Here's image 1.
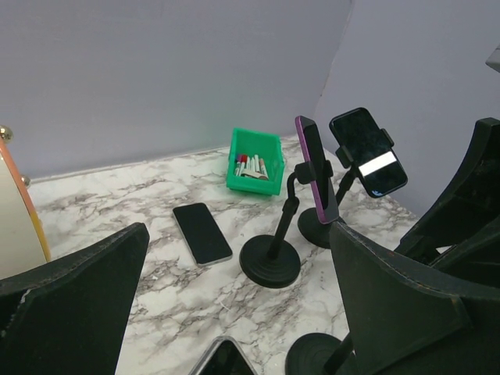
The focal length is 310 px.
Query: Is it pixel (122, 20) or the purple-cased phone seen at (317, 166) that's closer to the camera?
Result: The purple-cased phone seen at (317, 166).
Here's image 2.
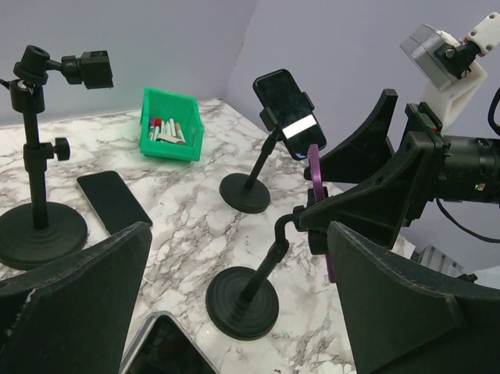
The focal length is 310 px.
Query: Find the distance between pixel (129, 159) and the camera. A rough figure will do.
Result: About 61 cm.
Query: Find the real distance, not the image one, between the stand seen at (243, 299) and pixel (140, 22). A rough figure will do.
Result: About 58 cm.
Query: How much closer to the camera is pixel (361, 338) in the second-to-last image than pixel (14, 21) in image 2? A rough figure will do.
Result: 37 cm.
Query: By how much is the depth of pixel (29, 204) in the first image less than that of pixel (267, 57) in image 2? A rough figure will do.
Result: 57 cm.
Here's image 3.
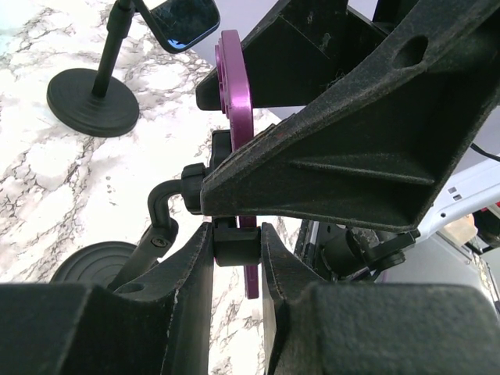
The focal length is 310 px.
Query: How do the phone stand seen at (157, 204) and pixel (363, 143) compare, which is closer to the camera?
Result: Pixel (363, 143).
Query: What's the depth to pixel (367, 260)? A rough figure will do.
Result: About 41 cm.
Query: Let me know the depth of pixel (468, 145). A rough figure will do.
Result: About 9 cm.
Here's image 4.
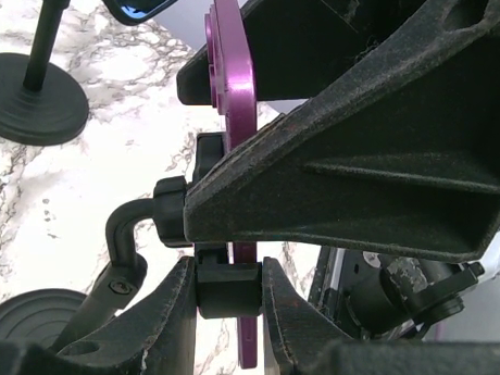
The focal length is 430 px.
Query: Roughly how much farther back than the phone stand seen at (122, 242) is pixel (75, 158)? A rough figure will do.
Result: About 24 cm.
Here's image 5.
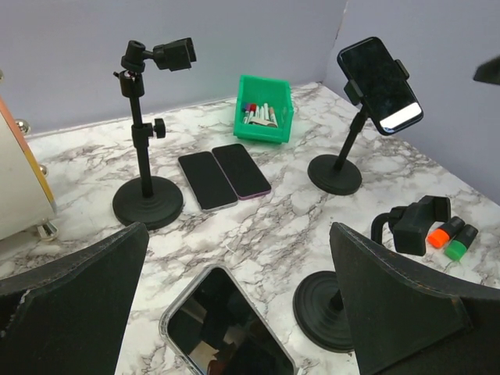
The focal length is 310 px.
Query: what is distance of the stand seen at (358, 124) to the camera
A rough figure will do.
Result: About 53 cm.
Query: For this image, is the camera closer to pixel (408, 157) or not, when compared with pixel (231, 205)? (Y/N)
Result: N.
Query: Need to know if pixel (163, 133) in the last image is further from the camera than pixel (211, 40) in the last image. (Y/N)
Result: N.
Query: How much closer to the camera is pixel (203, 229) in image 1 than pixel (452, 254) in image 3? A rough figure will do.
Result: 19 cm.
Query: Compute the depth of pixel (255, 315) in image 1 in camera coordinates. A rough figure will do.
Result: About 47 cm.
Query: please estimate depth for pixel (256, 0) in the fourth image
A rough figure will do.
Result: About 16 cm.
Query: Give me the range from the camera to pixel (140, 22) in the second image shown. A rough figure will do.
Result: About 63 cm.
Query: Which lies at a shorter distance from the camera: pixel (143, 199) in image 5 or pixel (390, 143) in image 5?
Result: Pixel (143, 199) in image 5.
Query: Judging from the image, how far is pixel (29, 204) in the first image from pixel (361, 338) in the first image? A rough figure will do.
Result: About 34 cm.
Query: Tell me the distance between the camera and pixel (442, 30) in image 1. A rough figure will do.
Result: About 67 cm.
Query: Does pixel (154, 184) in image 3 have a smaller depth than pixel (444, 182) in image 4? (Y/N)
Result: N.
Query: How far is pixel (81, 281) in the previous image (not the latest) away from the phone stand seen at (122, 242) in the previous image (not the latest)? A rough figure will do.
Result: About 19 cm.
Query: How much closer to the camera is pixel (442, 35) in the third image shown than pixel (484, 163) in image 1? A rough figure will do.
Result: 16 cm.
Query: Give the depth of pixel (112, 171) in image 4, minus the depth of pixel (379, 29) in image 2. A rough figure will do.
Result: -26 cm.
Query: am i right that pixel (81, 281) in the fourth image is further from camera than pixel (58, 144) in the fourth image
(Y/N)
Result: N.
